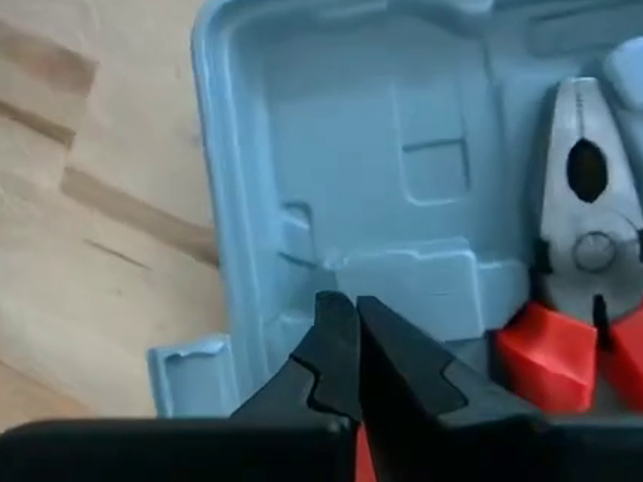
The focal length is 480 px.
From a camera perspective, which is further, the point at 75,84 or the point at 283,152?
the point at 75,84

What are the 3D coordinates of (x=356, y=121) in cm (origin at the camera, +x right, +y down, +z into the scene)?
(0.8, -2.9, 11.7)

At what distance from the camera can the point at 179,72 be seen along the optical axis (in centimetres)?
13.9

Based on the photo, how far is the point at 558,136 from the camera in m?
0.11

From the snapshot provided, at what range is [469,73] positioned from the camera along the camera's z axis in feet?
0.37

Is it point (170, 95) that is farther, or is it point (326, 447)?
point (170, 95)

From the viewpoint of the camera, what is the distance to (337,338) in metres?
0.08

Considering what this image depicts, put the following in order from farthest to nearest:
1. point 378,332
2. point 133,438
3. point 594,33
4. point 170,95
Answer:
1. point 170,95
2. point 594,33
3. point 378,332
4. point 133,438

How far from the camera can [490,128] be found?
11.3 cm

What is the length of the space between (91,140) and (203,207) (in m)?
0.04

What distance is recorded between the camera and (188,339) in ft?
0.49

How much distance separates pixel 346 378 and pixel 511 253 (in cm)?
6.3

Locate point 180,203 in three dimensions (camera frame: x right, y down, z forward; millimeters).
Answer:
(-42, -11, 144)

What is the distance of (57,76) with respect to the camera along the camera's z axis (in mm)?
145

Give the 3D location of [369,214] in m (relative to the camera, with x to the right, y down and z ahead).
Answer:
(0.012, -0.006, 0.118)

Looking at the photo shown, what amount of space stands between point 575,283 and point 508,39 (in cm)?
5.7

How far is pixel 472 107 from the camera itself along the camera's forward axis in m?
0.11

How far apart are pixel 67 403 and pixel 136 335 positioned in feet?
0.12

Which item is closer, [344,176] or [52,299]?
[344,176]

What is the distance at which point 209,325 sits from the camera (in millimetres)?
148

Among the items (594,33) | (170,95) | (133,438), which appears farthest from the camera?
(170,95)

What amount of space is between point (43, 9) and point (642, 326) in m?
0.18

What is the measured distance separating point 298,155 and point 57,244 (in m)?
0.09
